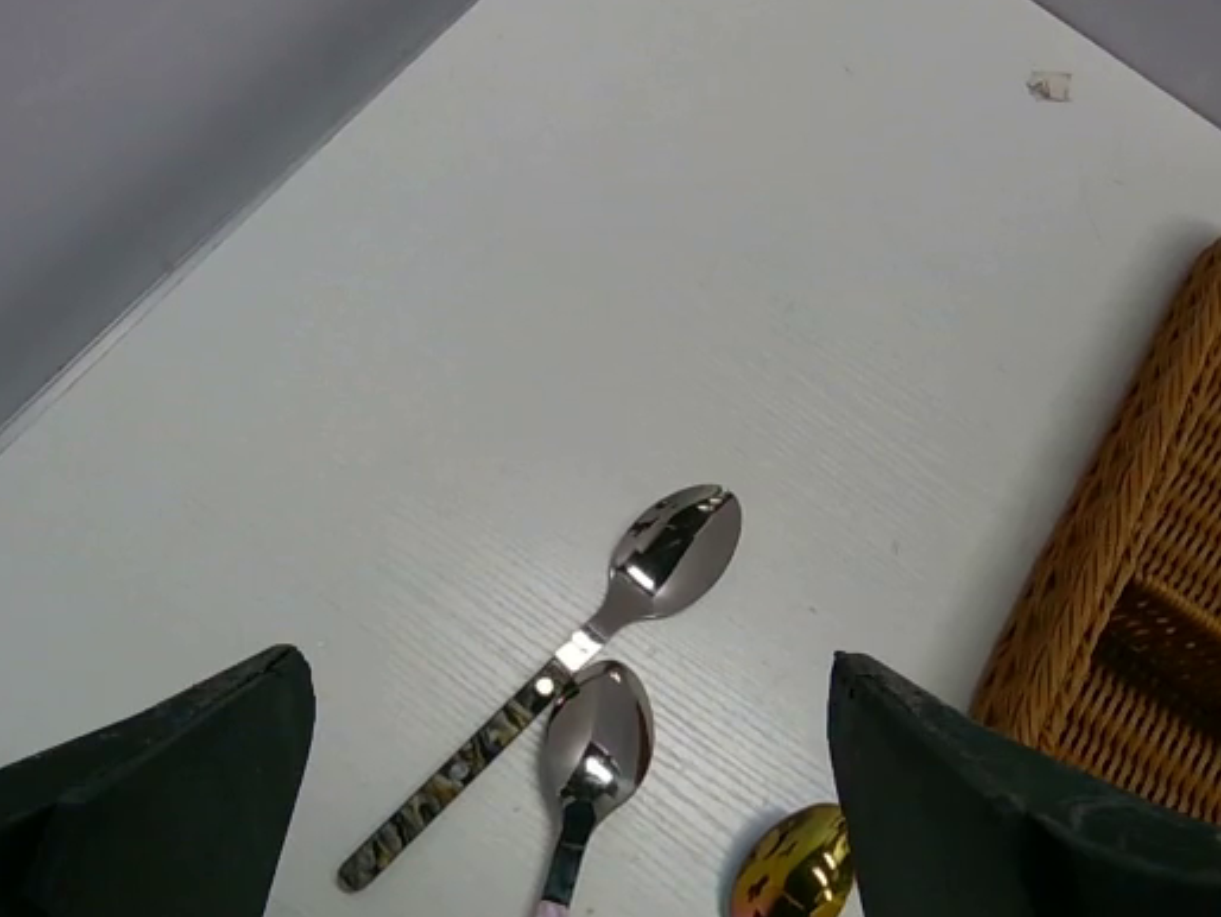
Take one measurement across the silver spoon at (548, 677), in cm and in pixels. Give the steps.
True size ~ 21.3 cm
Opposite edges: (340, 886), (731, 495)
Size in the image = sqrt((731 - 340)**2 + (886 - 495)**2) = 553 px
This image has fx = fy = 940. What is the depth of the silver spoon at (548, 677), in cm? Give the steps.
Depth = focal length * true size / size in the image = 940 * 21.3 / 553 = 36.2 cm
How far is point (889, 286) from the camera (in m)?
0.463
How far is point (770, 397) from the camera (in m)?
0.433
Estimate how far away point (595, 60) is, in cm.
47.2
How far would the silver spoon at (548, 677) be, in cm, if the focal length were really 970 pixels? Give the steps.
Depth = focal length * true size / size in the image = 970 * 21.3 / 553 = 37.4 cm
